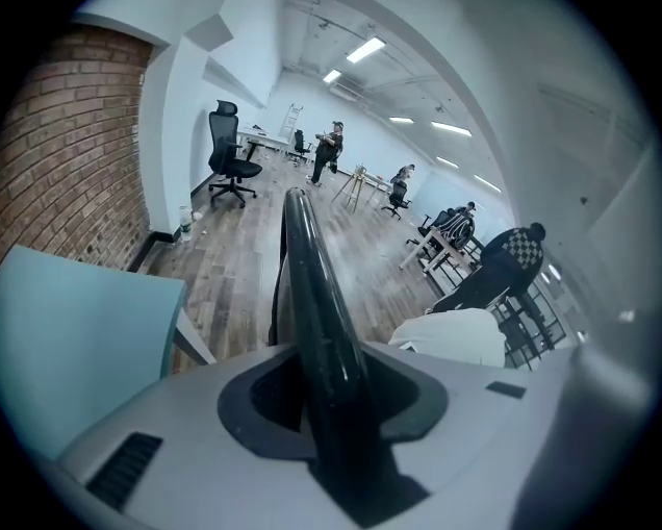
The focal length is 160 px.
- Compute the depth of point (328, 221) in camera coordinates. Use meters. Answer in JSON.
- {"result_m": 2.44}
- If I'm looking through this camera, how far away is point (273, 230)? Use meters. Answer in JSON.
- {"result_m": 1.69}
- Range to point (416, 316)? Use meters. Answer in JSON.
- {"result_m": 1.70}
- How much distance lies between point (333, 234) and point (402, 310), point to point? Use meters. Answer in JSON.
- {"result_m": 1.33}
